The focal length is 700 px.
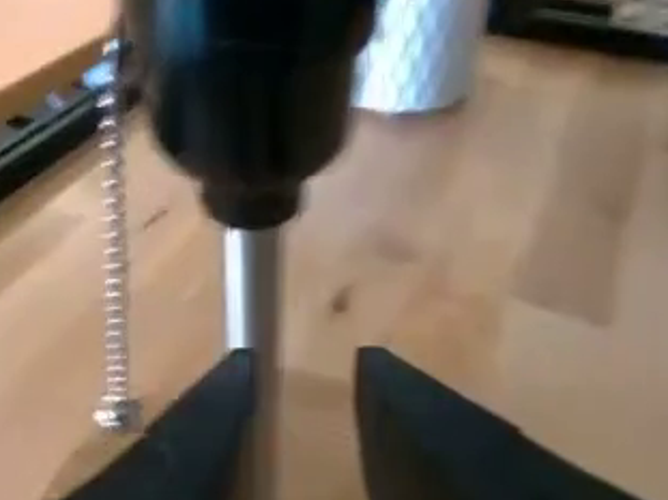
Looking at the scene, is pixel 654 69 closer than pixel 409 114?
No

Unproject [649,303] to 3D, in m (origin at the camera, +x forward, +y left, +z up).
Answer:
(0.343, -0.145, -0.025)

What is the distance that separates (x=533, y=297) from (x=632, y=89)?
260mm

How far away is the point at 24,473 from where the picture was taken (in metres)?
0.244

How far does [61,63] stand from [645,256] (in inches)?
18.87

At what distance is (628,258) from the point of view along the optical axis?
370mm

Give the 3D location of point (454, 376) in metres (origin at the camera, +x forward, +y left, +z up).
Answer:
(0.298, -0.049, -0.053)

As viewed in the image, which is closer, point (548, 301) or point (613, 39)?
point (548, 301)

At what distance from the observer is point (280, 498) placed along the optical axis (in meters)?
0.245

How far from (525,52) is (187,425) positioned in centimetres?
55.4

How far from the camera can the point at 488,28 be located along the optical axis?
1.964 feet

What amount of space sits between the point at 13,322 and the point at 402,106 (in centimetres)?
28.1

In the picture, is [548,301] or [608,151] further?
[608,151]

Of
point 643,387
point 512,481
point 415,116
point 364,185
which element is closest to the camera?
point 512,481

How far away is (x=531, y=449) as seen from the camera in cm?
7.4

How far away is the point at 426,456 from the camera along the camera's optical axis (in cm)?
7.4

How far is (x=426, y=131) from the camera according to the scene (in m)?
0.462

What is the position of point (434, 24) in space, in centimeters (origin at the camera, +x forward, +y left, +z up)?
(43.6, -6.0, 13.8)

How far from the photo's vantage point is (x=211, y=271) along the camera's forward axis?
1.120 ft

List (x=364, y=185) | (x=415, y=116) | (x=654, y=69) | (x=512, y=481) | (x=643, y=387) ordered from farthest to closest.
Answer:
(x=654, y=69), (x=415, y=116), (x=364, y=185), (x=643, y=387), (x=512, y=481)

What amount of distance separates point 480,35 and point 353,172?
0.447ft

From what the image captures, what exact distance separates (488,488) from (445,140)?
0.405 m

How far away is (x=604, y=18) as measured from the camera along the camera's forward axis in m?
0.579
